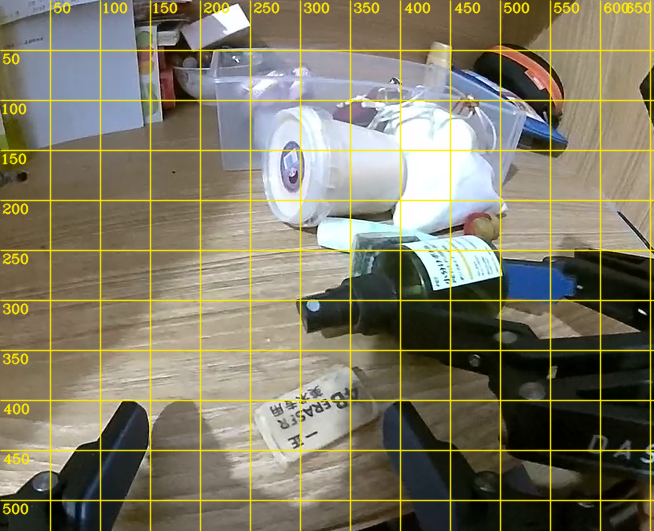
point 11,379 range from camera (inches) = 4.3
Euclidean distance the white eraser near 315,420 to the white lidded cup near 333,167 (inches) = 4.7
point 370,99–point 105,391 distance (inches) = 9.5
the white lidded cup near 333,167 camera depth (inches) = 7.1
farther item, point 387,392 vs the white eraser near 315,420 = point 387,392
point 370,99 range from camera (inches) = 9.7
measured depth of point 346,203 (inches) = 7.8
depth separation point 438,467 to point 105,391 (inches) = 1.7
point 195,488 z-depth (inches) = 3.9
